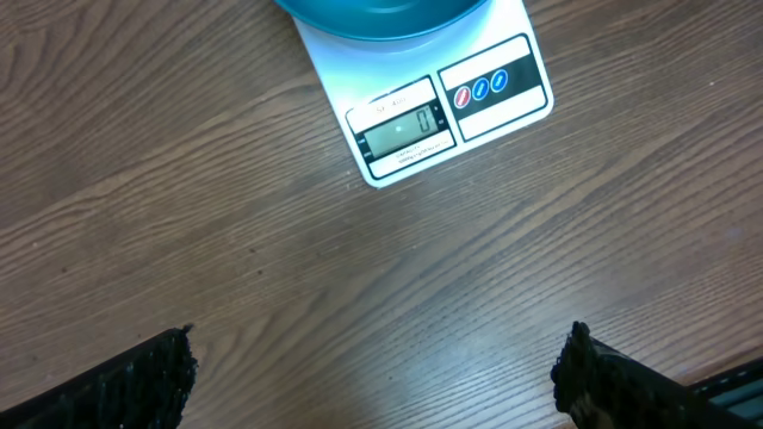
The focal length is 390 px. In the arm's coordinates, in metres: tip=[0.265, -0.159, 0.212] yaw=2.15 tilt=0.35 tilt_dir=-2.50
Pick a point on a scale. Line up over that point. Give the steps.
Scale: at (433, 93)
Spot straight below the gripper: (387, 228)
Error right in the picture ≈ 0.032 m
Error up in the picture ≈ 0.103 m
Picture right, in the arm's axes = (cos(yaw), sin(yaw)) = (cos(2.15), sin(2.15)) = (-0.547, 0.837)
Picture up, in the arm's axes = (-sin(yaw), cos(yaw)) = (-0.837, -0.547)
Move = error right * picture right + error up * picture up = 0.032 * (-0.547, 0.837) + 0.103 * (-0.837, -0.547) = (-0.104, -0.030) m
Target = tip + move = (0.265, -0.159) + (-0.104, -0.030) = (0.161, -0.189) m
Length of the move = sqrt((-0.104)^2 + (-0.030)^2) = 0.108 m
Lined up before the move (within 0.02 m)? 0.108 >= 0.02, so no
